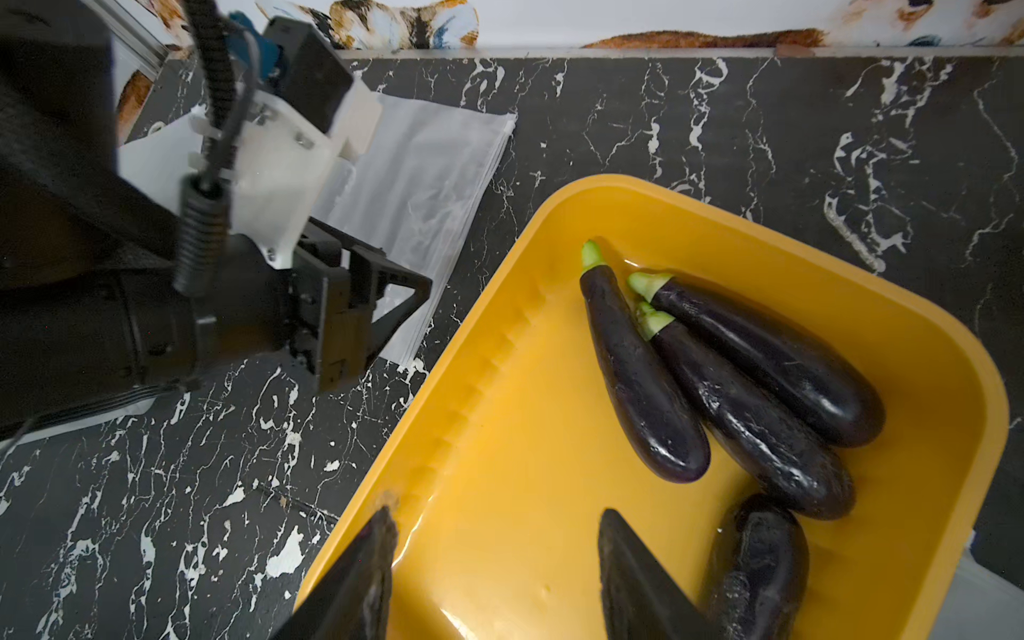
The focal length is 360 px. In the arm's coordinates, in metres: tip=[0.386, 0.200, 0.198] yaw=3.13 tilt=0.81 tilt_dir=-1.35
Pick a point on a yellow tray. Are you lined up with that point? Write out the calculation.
Yellow tray: pixel (525, 471)
Spot straight below the gripper: (555, 479)
Gap right in the image ≈ -0.021 m
Gap up in the image ≈ 0.005 m
Image right, in the arm's axes = (cos(yaw), sin(yaw)) = (cos(3.13), sin(3.13)) = (-1.000, 0.012)
Image up, in the arm's axes = (-sin(yaw), cos(yaw)) = (-0.012, -1.000)
Move = gap right · image right + gap up · image up = -0.021 · (-1.000, 0.012) + 0.005 · (-0.012, -1.000) = (0.021, -0.005) m
New position = tip + move = (0.386, 0.200) + (0.021, -0.005) = (0.407, 0.195) m
Length of the move = √(0.021² + (-0.005)²) = 0.022 m
Lined up (within 0.02 m)? 0.022 ≥ 0.02, so no
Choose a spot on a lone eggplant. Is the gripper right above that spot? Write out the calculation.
Lone eggplant: pixel (759, 565)
Spot straight below the gripper: (555, 479)
Gap right in the image ≈ 0.110 m
Gap up in the image ≈ -0.035 m
Image right, in the arm's axes = (cos(yaw), sin(yaw)) = (cos(3.13), sin(3.13)) = (-1.000, 0.012)
Image up, in the arm's axes = (-sin(yaw), cos(yaw)) = (-0.012, -1.000)
Move = gap right · image right + gap up · image up = 0.110 · (-1.000, 0.012) + (-0.035) · (-0.012, -1.000) = (-0.110, 0.036) m
New position = tip + move = (0.386, 0.200) + (-0.110, 0.036) = (0.276, 0.236) m
Length of the move = √((-0.110)² + 0.036²) = 0.116 m
Lined up (within 0.02 m)? 0.116 ≥ 0.02, so no
